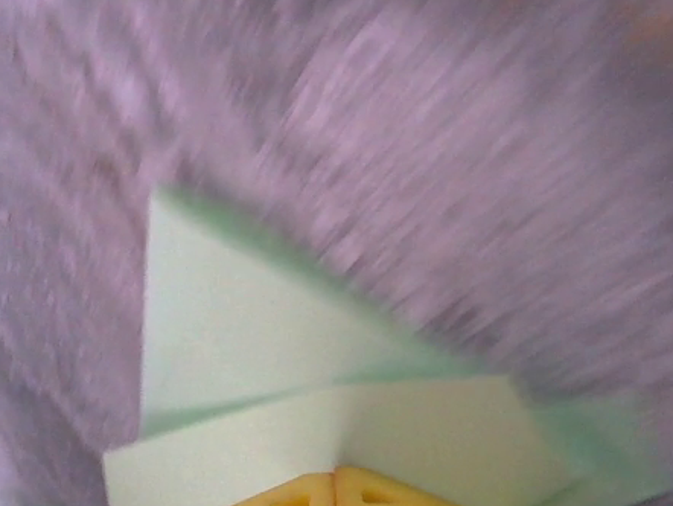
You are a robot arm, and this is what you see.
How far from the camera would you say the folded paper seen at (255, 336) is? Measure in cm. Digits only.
9.9
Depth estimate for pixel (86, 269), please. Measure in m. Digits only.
0.141
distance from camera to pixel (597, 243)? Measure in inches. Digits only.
2.4
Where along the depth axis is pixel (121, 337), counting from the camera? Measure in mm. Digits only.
137
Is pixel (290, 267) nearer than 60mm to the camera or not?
No.
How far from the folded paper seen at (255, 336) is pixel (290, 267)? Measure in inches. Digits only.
0.6
